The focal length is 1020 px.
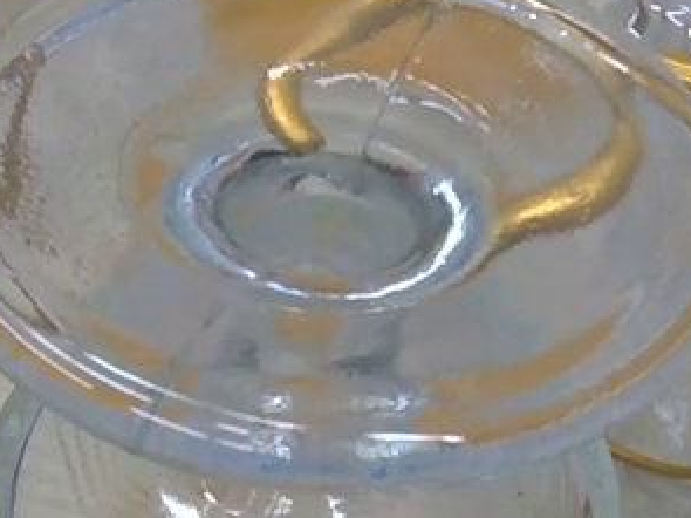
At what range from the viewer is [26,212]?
2.86 inches

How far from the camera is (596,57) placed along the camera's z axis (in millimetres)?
86

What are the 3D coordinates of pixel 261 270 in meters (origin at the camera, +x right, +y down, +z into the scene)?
(-0.006, 0.001, 0.073)

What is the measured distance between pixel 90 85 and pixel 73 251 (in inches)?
0.65

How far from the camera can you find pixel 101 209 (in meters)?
0.07

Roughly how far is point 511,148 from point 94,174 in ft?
0.10

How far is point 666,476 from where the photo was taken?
0.42 meters

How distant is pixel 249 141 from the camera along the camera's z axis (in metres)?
0.08

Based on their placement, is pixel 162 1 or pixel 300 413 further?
pixel 162 1

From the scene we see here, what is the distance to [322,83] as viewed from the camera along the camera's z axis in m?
0.09

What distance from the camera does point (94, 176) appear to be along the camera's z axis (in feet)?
0.25

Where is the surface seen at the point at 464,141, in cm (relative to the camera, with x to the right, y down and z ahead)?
(0.9, -0.9, 8.2)

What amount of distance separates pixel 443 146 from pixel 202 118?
19 mm

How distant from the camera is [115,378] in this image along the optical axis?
65mm

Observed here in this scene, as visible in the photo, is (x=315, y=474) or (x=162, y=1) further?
(x=162, y=1)

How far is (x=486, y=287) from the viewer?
7.3cm

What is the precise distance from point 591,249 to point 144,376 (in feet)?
0.11

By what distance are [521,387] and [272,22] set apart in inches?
1.59

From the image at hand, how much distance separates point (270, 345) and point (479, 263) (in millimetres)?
17

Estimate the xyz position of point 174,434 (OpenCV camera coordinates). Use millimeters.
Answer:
(-11, 11, 63)

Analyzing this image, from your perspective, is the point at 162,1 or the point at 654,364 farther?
the point at 162,1
